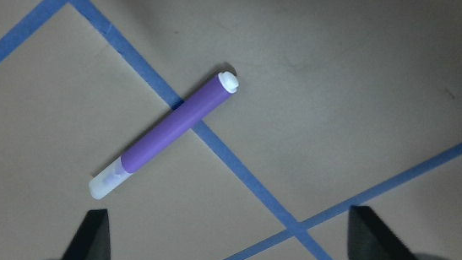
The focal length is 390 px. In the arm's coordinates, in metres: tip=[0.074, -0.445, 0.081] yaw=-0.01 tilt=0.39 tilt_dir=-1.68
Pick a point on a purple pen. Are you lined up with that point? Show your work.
Purple pen: pixel (222, 86)
Going straight down, the gripper lands at: (221, 98)
Gap right in the image: about 0.000 m
Gap up in the image: about 0.016 m
Image right, in the arm's axes = (cos(yaw), sin(yaw)) = (cos(-0.01), sin(-0.01)) = (1.000, -0.010)
Image up, in the arm's axes = (-sin(yaw), cos(yaw)) = (0.010, 1.000)
Move = gap right * image right + gap up * image up = 0.000 * (1.000, -0.010) + 0.016 * (0.010, 1.000) = (0.000, 0.016) m
New position = tip + move = (0.074, -0.445) + (0.000, 0.016) = (0.074, -0.429) m
Length of the move = sqrt(0.000^2 + 0.016^2) = 0.016 m
Lined up (within 0.02 m)? 0.016 < 0.02, so yes
